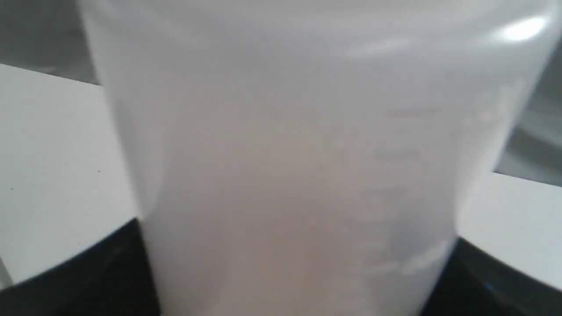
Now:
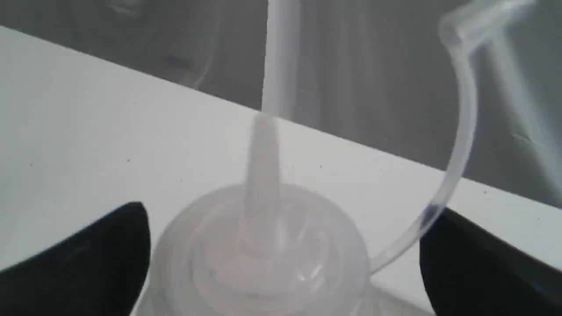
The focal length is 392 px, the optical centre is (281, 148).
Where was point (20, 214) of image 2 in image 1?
[43, 240]
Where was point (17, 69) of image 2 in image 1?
out of view
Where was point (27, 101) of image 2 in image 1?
[2, 133]
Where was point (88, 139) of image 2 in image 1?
[73, 163]
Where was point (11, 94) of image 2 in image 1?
out of view
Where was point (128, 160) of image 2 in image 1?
[115, 178]
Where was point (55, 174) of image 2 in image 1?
[58, 200]
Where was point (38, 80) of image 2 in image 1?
[1, 109]
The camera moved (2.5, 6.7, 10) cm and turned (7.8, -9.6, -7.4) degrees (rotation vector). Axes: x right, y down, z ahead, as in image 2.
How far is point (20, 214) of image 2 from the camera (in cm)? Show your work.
In image 1: (43, 240)
Lens distortion: small
Corrected for the turn = (43, 240) rotated by (-7.8, 9.6, 7.4) degrees = (106, 262)
Parallax in x = 106 - 20 = 86 px
Pixels from centre = 106 - 281 = -175 px
Depth = (focal length * move right - pixels from centre * move ahead) / parallax = (392 * 2.5 - (-175) * 10) / 86 = (980 - (-1750)) / 86 = 2730 / 86 = 31.7 cm
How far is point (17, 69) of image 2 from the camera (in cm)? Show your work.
In image 1: out of view, so can't triangulate
Depth by eye ~ 51.2 cm
